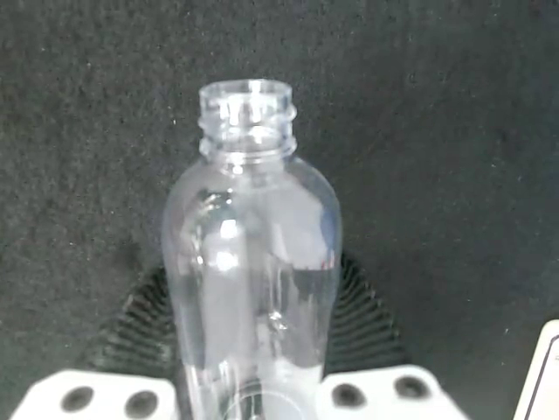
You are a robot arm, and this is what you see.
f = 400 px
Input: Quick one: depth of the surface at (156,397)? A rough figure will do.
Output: 0.08 metres
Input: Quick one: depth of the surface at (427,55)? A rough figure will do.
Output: 0.17 metres
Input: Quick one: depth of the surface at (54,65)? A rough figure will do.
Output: 0.16 metres
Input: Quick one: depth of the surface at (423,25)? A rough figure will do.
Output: 0.17 metres
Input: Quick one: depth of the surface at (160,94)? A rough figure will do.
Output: 0.17 metres
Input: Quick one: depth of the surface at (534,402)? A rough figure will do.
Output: 0.22 metres
